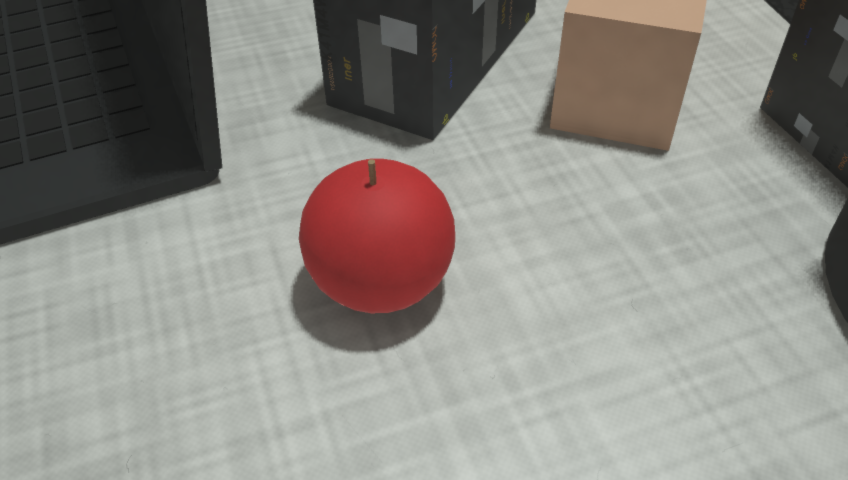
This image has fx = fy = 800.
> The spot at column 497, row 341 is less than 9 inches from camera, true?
No.
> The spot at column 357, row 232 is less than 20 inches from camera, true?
Yes.
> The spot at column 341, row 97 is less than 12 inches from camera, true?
No.
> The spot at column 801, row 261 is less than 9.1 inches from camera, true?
No.
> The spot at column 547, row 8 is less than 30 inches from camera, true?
Yes.
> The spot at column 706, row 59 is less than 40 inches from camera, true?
Yes.
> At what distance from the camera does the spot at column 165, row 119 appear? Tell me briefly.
It's 15.1 inches away.
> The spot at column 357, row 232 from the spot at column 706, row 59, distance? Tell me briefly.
approx 9.8 inches
